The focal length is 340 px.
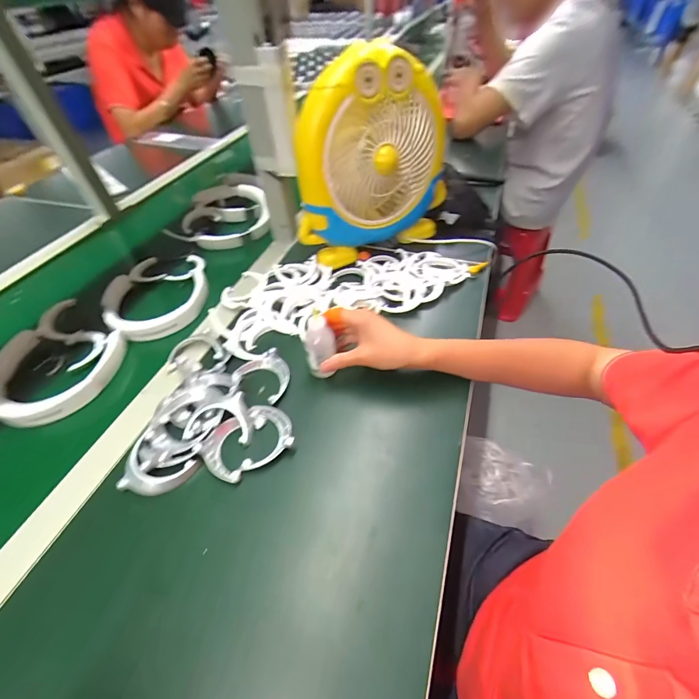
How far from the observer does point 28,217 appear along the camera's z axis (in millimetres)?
1298

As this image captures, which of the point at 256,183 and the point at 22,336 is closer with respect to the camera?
the point at 22,336

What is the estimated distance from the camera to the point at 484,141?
1.01m

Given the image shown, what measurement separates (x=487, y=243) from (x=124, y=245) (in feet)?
2.65

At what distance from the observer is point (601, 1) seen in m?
0.87

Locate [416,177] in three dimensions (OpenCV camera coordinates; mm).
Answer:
(107, -274, 544)

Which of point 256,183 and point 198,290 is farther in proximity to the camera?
point 256,183

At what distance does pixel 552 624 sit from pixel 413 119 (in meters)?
0.61

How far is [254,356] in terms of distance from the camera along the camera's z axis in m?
0.45

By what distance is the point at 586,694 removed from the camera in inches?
7.17

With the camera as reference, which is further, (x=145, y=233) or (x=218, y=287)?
(x=145, y=233)

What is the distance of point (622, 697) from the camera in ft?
0.56

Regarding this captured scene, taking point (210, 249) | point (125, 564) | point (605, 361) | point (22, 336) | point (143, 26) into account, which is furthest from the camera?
point (143, 26)

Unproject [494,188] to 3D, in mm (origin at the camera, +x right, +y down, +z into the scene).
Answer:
(334, -370, 787)

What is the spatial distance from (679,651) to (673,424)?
0.460 ft

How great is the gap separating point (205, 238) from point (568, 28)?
1032 millimetres

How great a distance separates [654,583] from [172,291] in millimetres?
689

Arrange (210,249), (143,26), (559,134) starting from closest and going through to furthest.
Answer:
(210,249) < (559,134) < (143,26)

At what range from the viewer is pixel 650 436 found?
259 mm

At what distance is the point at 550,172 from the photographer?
1.11m

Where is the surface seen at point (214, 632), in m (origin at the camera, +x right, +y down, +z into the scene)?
(-0.127, 0.266, 0.321)

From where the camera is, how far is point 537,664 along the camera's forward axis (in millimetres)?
210

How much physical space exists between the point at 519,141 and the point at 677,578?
4.005 feet
